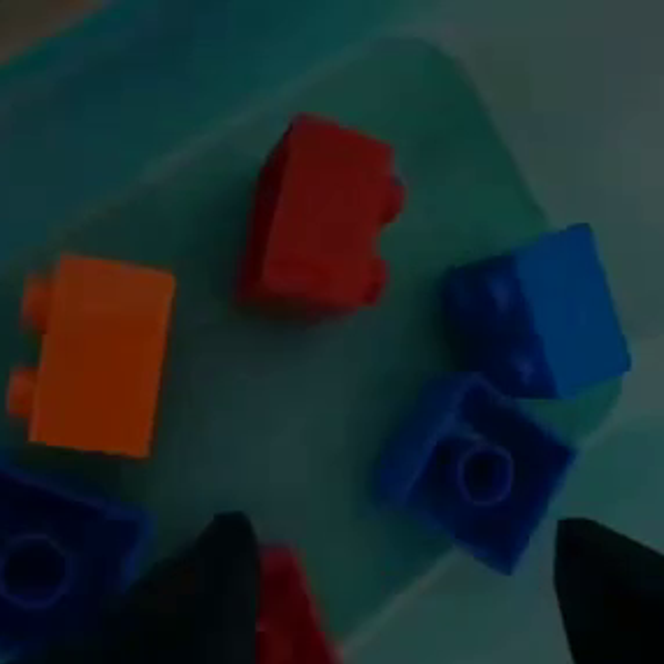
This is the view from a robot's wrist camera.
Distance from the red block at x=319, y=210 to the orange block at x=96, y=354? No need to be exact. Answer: 46 millimetres
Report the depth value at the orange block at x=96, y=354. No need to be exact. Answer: 123 millimetres
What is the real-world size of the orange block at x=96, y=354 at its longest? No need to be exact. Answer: 31 millimetres
